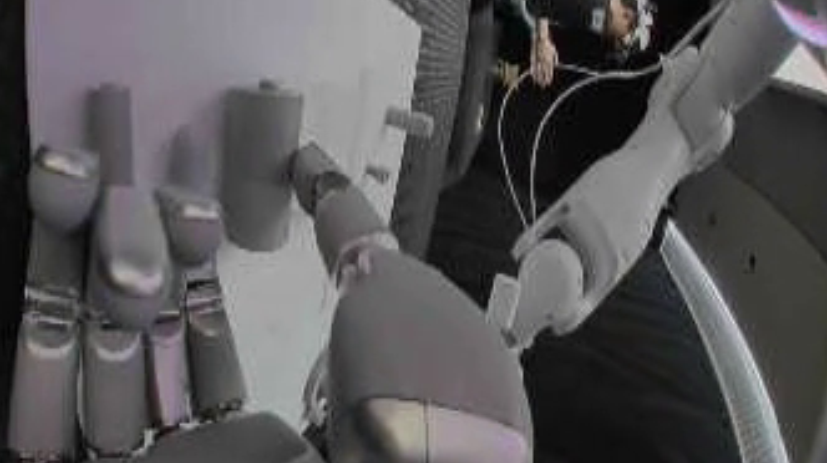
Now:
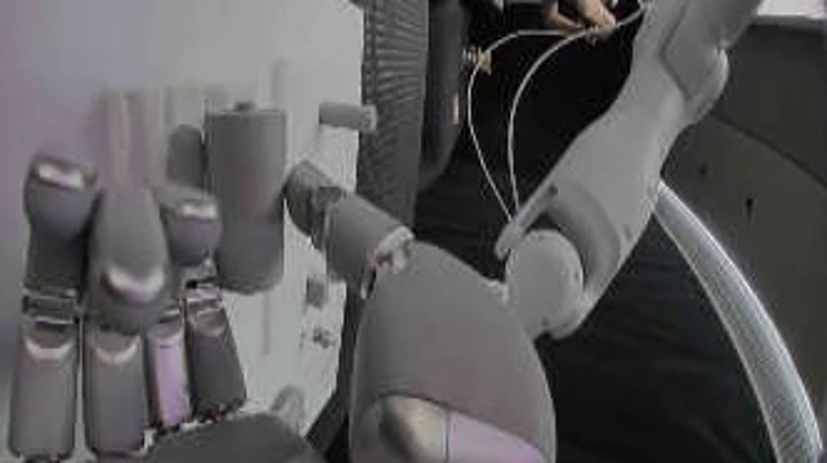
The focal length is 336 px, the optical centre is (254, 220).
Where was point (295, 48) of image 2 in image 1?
[373, 57]
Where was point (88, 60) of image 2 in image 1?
[250, 49]
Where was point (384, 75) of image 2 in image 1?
[426, 83]
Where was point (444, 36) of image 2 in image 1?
[476, 46]
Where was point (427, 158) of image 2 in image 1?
[450, 163]
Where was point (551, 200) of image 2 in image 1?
[563, 216]
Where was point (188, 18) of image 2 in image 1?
[312, 26]
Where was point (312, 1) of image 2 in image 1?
[388, 18]
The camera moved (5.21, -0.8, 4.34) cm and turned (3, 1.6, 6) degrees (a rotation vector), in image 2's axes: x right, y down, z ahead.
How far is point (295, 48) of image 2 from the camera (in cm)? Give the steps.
Match in image 1: (373, 57)
Lens distortion: too large to triangulate
Estimated depth: about 22.3 cm
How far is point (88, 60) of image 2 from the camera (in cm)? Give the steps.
Match in image 1: (250, 49)
Lens distortion: too large to triangulate
Estimated depth: about 11.7 cm
